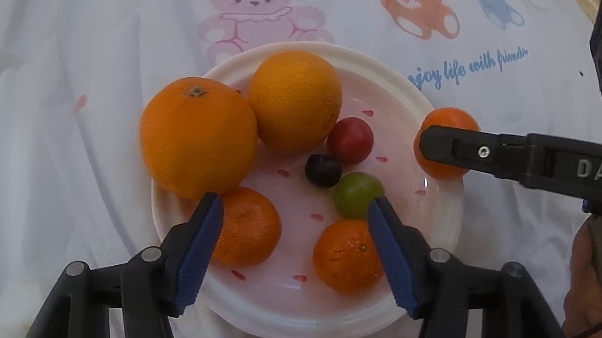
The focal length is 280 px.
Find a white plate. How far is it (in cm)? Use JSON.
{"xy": [221, 309], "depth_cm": 11.8}
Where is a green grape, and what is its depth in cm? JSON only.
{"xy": [357, 195], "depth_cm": 15.7}
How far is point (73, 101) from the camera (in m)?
0.158
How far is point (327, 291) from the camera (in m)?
0.146
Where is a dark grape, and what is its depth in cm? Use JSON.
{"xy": [322, 170], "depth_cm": 17.3}
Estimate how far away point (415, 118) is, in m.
0.192
